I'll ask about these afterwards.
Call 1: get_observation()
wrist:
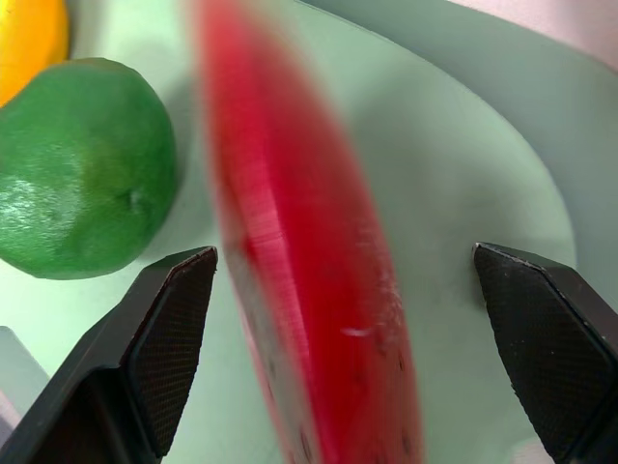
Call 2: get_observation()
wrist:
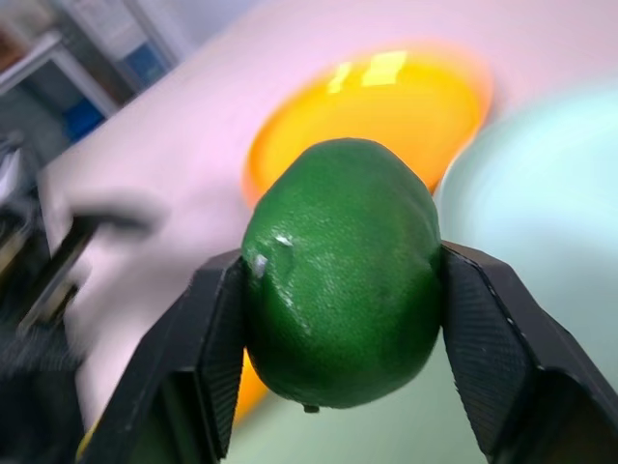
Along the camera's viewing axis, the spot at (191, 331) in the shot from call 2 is six centimetres out.
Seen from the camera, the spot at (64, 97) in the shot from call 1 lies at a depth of eleven centimetres.
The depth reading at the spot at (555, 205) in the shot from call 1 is ten centimetres.
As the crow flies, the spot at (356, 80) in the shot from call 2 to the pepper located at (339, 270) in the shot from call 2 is thirty-three centimetres.
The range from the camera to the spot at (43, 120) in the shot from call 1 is ten centimetres.
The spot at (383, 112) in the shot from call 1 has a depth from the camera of twelve centimetres.
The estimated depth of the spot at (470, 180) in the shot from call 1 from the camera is eleven centimetres.
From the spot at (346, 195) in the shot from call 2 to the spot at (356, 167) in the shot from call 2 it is one centimetre.
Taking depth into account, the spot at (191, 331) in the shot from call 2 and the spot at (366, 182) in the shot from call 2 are five centimetres apart.
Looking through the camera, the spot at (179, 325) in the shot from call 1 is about eight centimetres away.
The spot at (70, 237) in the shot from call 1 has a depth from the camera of ten centimetres.
